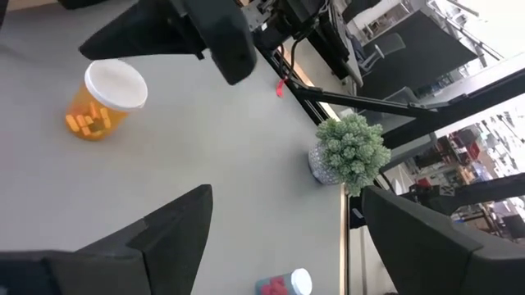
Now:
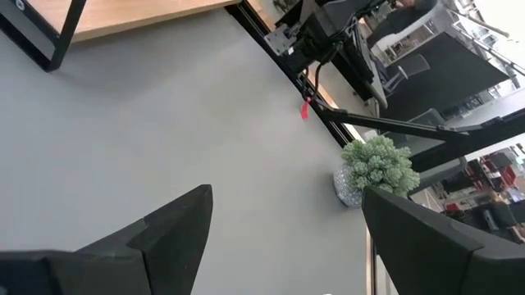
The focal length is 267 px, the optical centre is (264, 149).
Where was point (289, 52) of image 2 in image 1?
[263, 28]
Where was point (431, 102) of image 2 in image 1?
[406, 80]
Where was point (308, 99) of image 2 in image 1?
[285, 78]
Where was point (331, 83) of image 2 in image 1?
[307, 60]
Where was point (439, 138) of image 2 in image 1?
[410, 115]
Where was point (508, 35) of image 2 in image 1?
[478, 15]
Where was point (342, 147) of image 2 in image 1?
[317, 125]
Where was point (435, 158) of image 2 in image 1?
[406, 135]
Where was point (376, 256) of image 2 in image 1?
[350, 230]
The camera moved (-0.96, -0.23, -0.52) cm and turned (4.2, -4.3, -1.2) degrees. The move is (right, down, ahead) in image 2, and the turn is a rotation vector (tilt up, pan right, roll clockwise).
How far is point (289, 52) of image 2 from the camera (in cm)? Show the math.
Same point in image 1: (263, 28)
Lens distortion: small
Without the rotation = (263, 28) rotated by (-4.2, 4.3, 1.2) degrees = (285, 51)
Shift in x = 285 - 289 = -4 px, too small to triangulate
Estimated depth ≈ 58.5 cm
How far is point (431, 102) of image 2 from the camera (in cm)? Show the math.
Same point in image 1: (406, 80)
Lens distortion: small
Without the rotation = (406, 80) rotated by (-4.2, 4.3, 1.2) degrees = (432, 101)
Shift in x = 432 - 431 = 1 px, too small to triangulate
Estimated depth ≈ 342.7 cm
